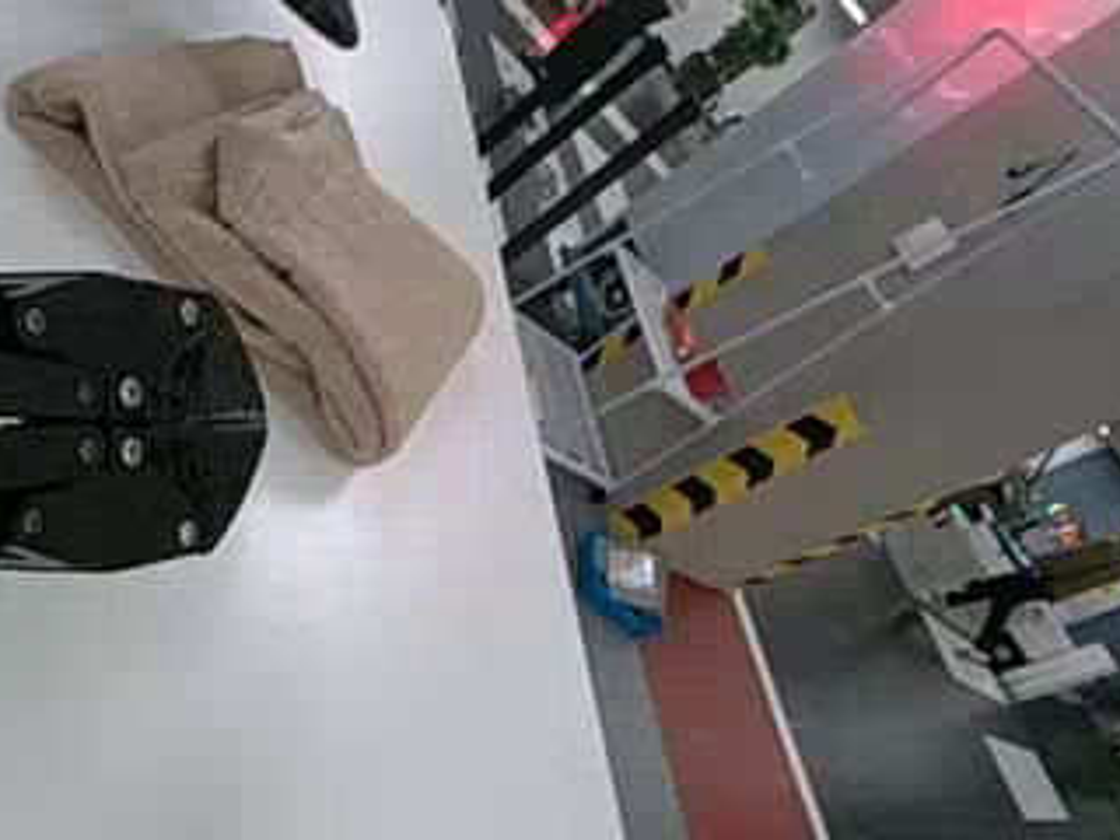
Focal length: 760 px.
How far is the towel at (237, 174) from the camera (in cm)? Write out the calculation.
Physical span ≈ 20.2 cm
Opposite edges: (119, 54), (442, 384)
Span in pixels = √((442 - 119)² + (384 - 54)²) = 462 px
Depth = focal length × physical span / span in pixels = 760 × 20.2 / 462 = 33.2 cm
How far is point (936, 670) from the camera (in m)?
5.239
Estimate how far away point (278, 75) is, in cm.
40.2
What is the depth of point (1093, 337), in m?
1.882
